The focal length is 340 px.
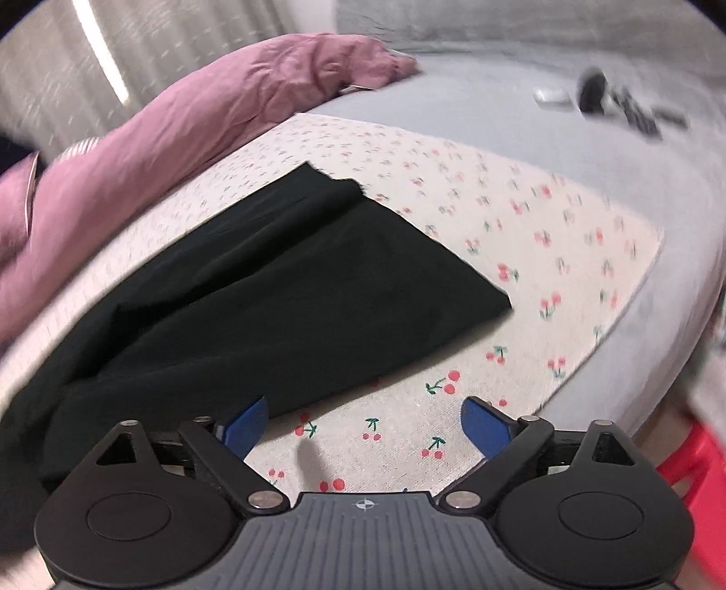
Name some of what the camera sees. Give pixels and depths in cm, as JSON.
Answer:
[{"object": "grey bed", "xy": [453, 68], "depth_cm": 56.2}]

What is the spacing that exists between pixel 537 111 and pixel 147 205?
0.73 m

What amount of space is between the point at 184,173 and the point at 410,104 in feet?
1.57

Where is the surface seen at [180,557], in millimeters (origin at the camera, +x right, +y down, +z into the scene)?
(-29, 37, 36)

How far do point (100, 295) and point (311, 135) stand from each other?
403 mm

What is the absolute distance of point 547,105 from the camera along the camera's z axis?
1.132 feet

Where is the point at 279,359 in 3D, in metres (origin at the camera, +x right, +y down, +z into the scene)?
(-0.050, 0.023, 0.184)

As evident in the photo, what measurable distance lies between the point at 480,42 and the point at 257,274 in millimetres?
879

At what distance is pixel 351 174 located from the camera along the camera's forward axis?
327mm

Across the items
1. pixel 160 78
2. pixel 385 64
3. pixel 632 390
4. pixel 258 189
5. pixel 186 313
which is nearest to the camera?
pixel 632 390

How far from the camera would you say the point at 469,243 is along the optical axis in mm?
209

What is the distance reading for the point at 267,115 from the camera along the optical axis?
2.056ft

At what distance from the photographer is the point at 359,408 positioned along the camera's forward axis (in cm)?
15.7

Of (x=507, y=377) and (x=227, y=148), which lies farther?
(x=227, y=148)

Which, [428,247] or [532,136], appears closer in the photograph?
[428,247]

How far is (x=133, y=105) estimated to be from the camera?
142.8 cm

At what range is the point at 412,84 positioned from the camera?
53.3 centimetres

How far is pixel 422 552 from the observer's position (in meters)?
0.04
